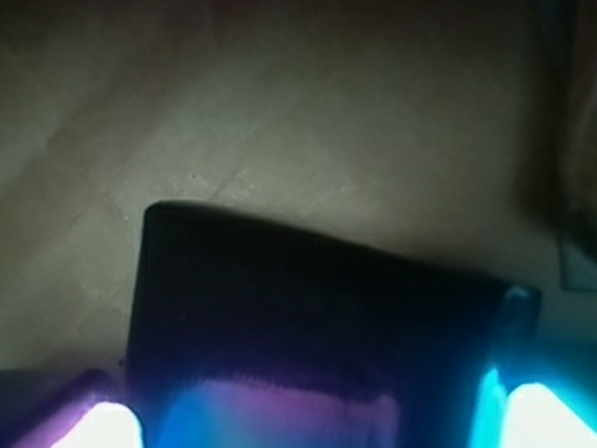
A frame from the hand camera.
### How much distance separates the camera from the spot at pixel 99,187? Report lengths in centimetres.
7.6 centimetres

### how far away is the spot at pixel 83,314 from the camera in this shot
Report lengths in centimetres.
7.6 centimetres

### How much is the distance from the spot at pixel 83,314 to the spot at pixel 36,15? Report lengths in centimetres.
4.4 centimetres

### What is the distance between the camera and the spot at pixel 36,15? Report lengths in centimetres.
7.8 centimetres

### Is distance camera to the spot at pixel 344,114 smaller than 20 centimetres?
Yes

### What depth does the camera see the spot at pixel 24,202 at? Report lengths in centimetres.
7.7 centimetres

